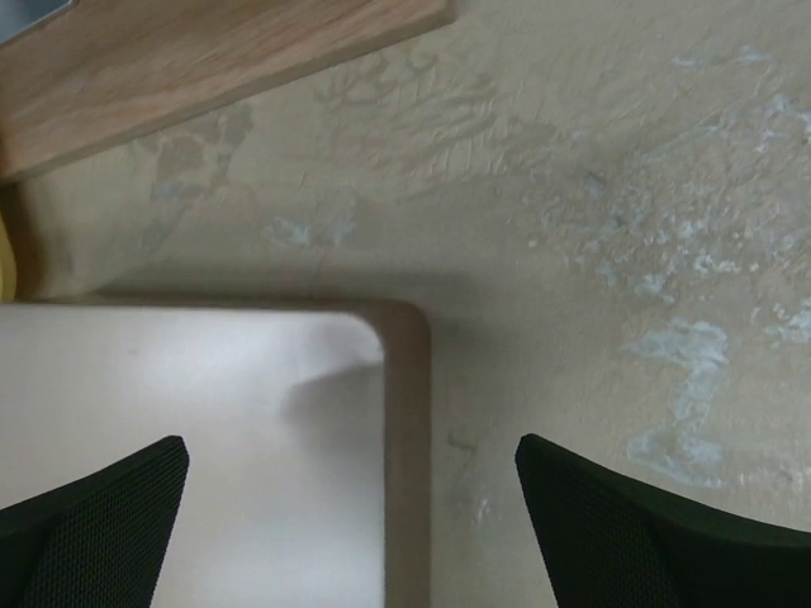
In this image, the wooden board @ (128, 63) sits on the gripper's left.
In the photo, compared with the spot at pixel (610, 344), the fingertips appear lower.
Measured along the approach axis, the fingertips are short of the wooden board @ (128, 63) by 18 centimeters.
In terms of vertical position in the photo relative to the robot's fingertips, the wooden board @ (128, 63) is further up.
